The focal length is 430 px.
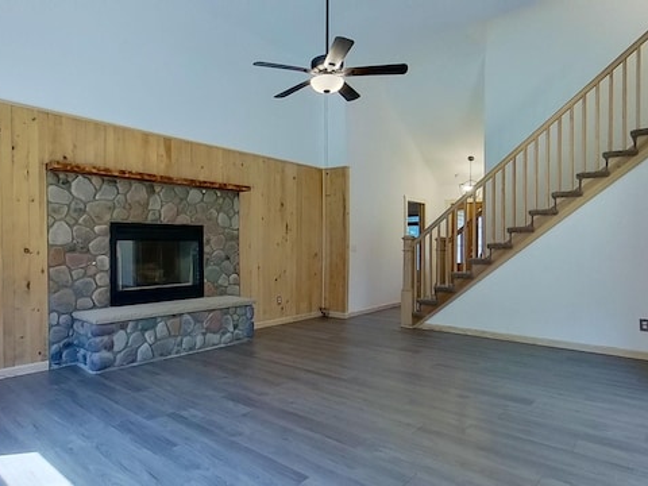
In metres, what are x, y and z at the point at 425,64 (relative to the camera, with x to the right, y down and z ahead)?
(1.48, -2.65, 6.61)

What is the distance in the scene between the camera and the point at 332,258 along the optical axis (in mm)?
6850

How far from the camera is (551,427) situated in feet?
9.09

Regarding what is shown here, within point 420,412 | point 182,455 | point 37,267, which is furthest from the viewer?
point 37,267

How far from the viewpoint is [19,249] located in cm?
354

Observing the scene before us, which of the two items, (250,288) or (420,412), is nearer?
(420,412)

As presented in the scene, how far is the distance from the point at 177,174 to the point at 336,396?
3016mm

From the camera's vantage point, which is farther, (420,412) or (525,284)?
(525,284)

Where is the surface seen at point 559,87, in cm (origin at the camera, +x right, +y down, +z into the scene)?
(301, -201, 593)

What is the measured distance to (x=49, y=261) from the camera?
3.73 metres

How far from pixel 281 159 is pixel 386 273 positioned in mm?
2956

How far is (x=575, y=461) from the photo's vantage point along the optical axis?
2.35m

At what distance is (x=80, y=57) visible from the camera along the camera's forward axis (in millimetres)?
3882

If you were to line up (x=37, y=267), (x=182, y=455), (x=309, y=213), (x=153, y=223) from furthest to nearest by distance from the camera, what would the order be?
(x=309, y=213), (x=153, y=223), (x=37, y=267), (x=182, y=455)

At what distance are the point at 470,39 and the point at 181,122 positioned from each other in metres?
4.06

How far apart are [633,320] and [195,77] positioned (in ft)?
17.2

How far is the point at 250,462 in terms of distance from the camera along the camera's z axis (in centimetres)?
221

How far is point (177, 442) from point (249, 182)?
3.81 m

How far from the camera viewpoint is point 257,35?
18.2 feet

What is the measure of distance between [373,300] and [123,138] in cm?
475

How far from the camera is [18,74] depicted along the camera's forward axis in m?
3.49

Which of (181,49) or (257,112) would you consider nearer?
(181,49)

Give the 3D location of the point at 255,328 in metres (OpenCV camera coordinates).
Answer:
(-0.92, 1.14, 5.71)
